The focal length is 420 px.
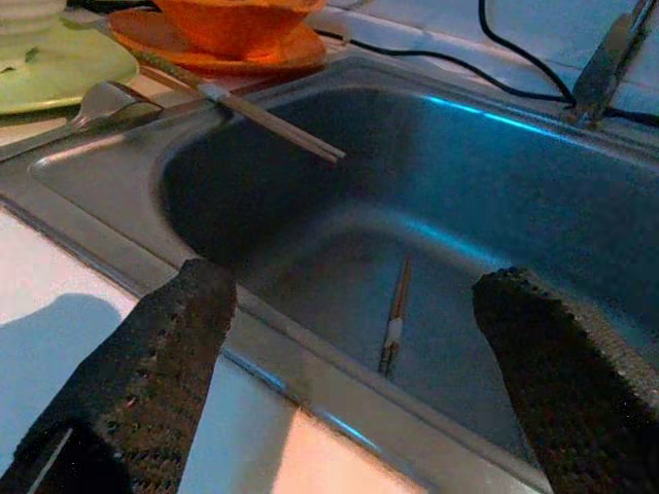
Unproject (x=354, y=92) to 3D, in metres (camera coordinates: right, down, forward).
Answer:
(0.029, -0.151, 0.418)

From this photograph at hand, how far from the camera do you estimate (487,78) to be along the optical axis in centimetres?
46.3

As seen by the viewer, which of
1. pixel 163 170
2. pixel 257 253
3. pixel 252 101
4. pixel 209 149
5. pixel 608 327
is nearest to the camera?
pixel 608 327

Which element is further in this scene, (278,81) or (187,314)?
(278,81)

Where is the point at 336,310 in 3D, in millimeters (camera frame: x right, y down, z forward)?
(10, 67, 405)

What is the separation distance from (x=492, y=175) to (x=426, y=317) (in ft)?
0.529

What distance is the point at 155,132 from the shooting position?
0.271 meters

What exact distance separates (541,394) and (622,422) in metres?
0.019

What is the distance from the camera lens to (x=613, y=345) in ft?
0.221

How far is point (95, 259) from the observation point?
0.554 ft

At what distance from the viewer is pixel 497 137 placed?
409mm

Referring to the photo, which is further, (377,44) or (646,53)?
(377,44)

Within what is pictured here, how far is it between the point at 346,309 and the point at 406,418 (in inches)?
10.85

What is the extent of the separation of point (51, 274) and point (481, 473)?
0.167 m

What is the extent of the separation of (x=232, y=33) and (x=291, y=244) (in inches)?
8.24

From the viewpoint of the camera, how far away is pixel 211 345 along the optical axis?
0.087 m

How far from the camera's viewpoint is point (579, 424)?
0.227 ft

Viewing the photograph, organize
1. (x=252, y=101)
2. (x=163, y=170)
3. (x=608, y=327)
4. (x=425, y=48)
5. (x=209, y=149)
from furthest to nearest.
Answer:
(x=425, y=48) → (x=252, y=101) → (x=209, y=149) → (x=163, y=170) → (x=608, y=327)

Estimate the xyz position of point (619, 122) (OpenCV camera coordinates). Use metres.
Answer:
(0.298, -0.120, 0.418)

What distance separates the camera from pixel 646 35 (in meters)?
0.359

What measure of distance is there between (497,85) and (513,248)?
0.181m

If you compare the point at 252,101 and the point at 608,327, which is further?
the point at 252,101

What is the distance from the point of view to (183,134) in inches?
10.94
